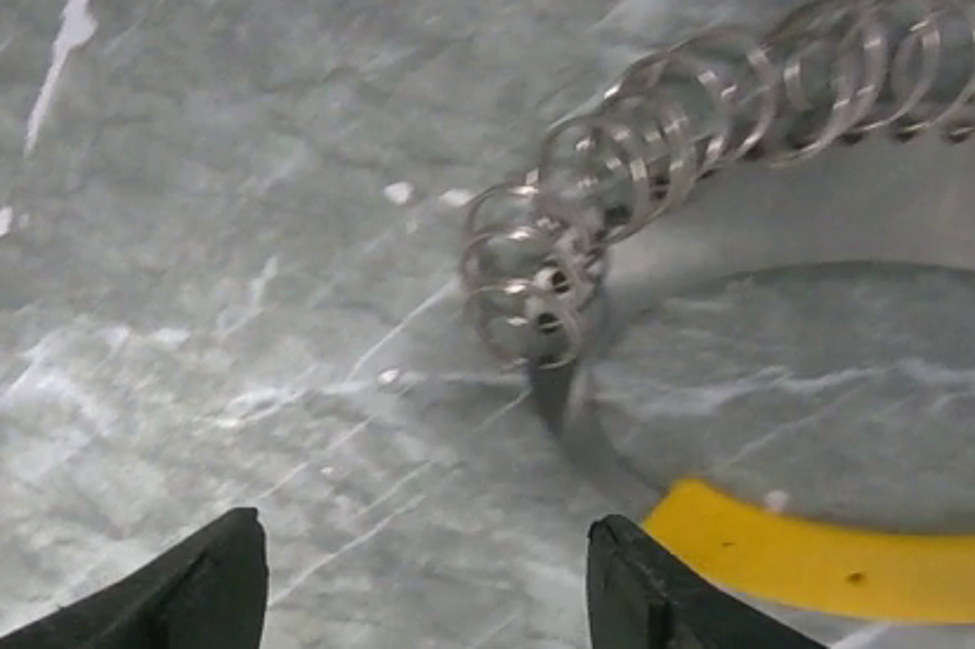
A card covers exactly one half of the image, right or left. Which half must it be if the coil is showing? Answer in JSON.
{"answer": "left"}
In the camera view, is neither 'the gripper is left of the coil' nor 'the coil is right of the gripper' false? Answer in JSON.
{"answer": "yes"}
